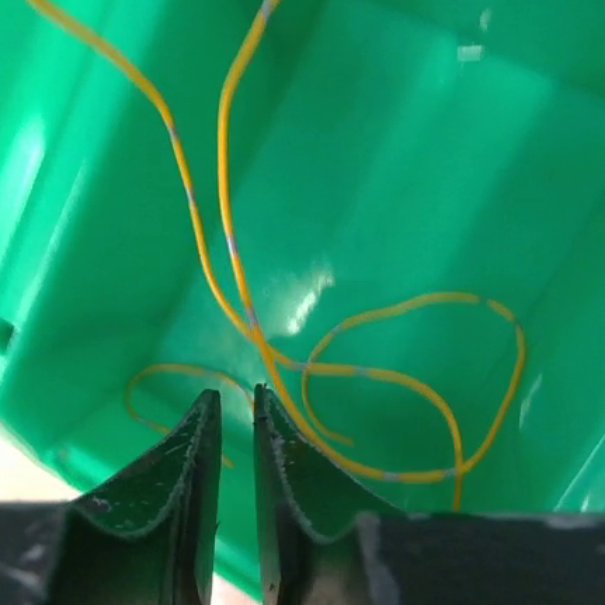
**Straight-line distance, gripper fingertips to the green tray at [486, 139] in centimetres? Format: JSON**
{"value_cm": 10.3}

